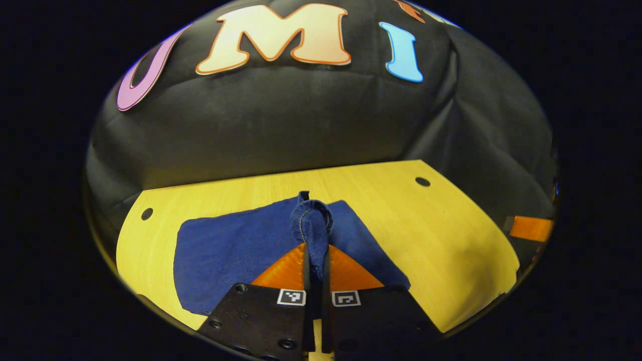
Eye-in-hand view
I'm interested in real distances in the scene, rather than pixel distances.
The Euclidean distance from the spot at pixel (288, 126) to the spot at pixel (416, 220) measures 0.406 m.
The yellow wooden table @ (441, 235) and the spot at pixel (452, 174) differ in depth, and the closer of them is the yellow wooden table @ (441, 235).
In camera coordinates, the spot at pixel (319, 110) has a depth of 0.345 m.
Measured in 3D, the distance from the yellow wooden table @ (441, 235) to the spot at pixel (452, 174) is 0.297 m.
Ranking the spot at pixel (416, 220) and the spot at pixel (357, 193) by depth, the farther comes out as the spot at pixel (357, 193).
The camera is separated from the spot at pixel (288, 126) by 0.359 m.
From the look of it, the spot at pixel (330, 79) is 0.294 m from the camera.
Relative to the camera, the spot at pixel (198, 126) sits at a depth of 0.286 m.
